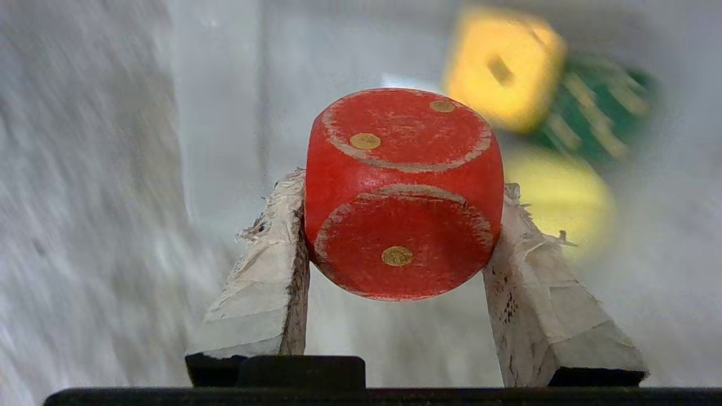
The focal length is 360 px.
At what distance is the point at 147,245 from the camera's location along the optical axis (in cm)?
40.1

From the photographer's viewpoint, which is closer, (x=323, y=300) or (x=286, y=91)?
(x=286, y=91)

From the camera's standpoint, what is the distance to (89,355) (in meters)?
0.50

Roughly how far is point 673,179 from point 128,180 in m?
0.48

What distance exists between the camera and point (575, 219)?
208mm

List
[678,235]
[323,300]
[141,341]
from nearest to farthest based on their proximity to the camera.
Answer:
[678,235]
[323,300]
[141,341]

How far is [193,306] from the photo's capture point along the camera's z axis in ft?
1.34

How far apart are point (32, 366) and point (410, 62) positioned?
2.326 ft

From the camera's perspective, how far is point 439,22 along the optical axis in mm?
251

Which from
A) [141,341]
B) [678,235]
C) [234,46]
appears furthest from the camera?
[141,341]

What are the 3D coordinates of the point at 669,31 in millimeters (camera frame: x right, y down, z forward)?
(186, -104, 215)

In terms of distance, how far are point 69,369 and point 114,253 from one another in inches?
9.96

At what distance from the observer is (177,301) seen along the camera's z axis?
415 mm

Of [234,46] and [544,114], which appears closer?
[544,114]

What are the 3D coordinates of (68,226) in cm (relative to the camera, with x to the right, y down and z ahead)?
(-35.2, 2.7, 43.2)

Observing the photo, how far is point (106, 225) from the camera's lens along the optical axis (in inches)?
16.22

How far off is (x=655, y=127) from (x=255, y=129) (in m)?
0.30

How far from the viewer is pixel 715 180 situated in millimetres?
232

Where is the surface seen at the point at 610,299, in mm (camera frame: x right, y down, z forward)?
(190, 73, 274)

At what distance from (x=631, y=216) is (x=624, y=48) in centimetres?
11.3

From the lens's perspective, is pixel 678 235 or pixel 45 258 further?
pixel 45 258

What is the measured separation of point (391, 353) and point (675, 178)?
266 mm

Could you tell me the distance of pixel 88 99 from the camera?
36.3 cm
